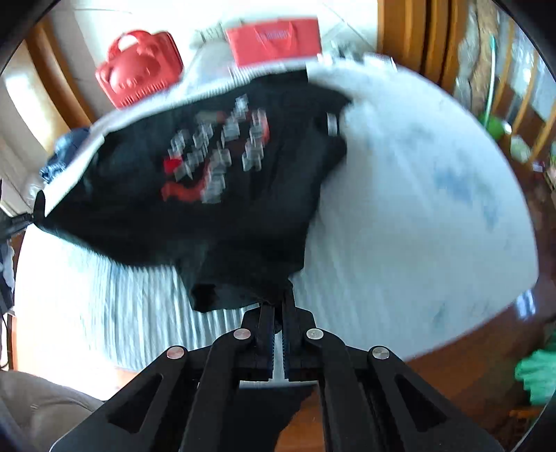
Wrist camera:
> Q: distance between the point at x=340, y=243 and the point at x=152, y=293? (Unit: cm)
21.1 cm
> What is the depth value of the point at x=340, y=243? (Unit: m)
0.205 m
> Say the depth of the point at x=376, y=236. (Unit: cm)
20.2 cm
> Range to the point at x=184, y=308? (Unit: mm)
195 mm
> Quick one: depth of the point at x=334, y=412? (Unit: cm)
4.0 cm
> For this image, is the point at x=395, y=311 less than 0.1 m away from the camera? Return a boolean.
False
